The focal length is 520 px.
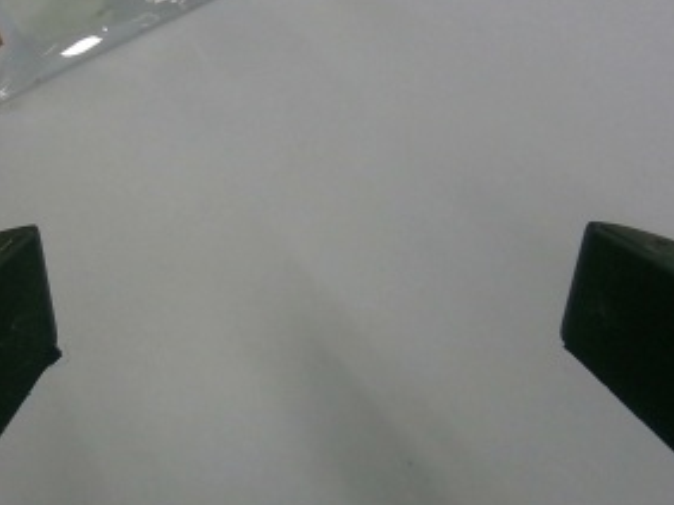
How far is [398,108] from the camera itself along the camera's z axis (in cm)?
24.7

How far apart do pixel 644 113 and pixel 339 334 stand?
172 millimetres

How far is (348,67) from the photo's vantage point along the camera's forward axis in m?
0.262

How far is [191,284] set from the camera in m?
0.194

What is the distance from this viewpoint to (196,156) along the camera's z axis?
0.230 meters

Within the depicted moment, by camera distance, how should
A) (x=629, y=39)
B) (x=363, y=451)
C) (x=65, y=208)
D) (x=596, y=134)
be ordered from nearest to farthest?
1. (x=363, y=451)
2. (x=65, y=208)
3. (x=596, y=134)
4. (x=629, y=39)

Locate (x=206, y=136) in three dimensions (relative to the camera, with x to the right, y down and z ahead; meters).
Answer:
(-0.061, -0.054, 0.236)

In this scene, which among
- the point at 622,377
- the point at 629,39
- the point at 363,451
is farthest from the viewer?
the point at 629,39

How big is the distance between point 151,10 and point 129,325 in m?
0.201

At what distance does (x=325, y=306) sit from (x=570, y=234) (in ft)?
0.323

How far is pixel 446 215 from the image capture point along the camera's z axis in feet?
0.703

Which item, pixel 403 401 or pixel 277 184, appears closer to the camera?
pixel 403 401

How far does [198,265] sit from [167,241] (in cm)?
1.8

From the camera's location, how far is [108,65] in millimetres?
264

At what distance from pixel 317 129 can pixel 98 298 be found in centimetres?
12.1

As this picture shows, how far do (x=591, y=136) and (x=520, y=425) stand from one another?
13.4cm

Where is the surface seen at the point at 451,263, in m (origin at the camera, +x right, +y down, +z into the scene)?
(0.042, 0.004, 0.202)

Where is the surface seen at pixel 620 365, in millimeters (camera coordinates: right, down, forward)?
(43, 17, 85)

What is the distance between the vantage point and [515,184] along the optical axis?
22.3cm

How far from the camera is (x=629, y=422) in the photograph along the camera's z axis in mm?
172

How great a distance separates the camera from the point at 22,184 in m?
0.220

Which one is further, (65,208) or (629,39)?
(629,39)

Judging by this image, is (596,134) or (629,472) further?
(596,134)
